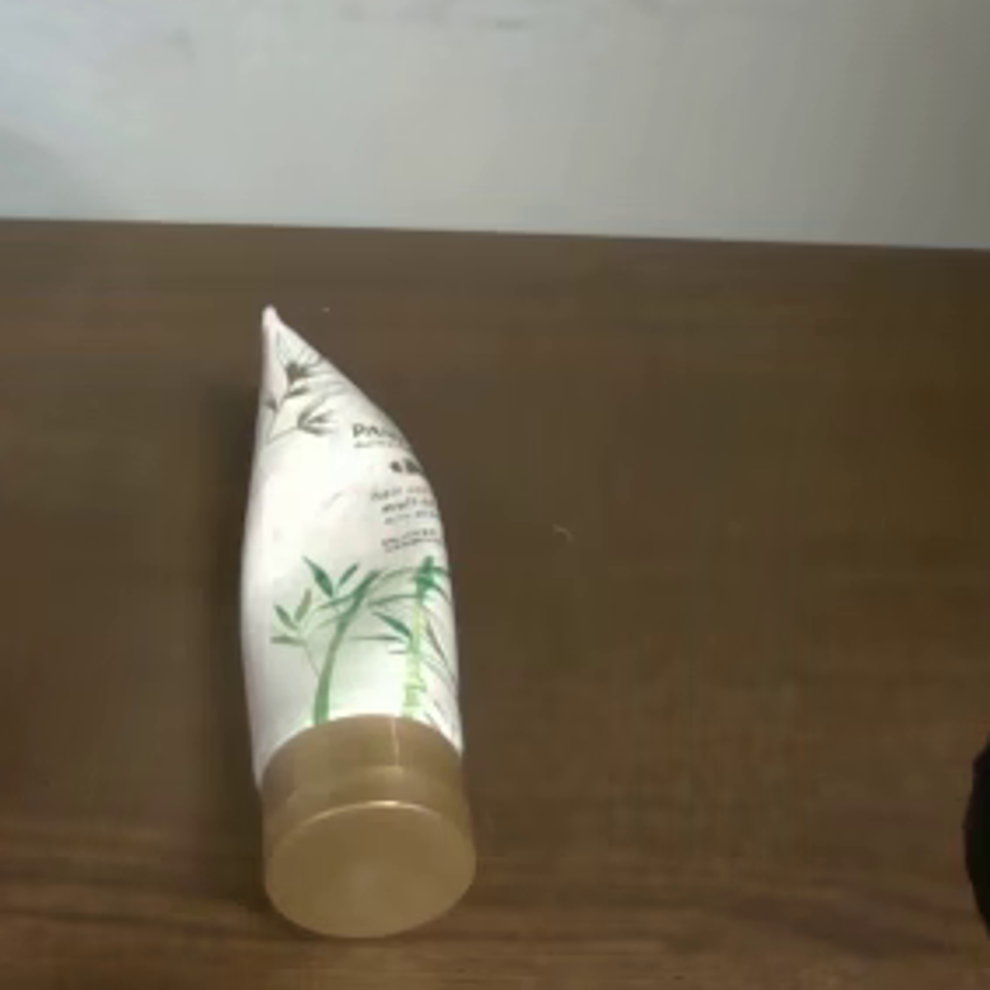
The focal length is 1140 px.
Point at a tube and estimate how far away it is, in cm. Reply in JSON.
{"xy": [351, 596], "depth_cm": 29.0}
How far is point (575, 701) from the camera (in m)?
0.330
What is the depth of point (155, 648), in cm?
34.2
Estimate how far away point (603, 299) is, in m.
0.569
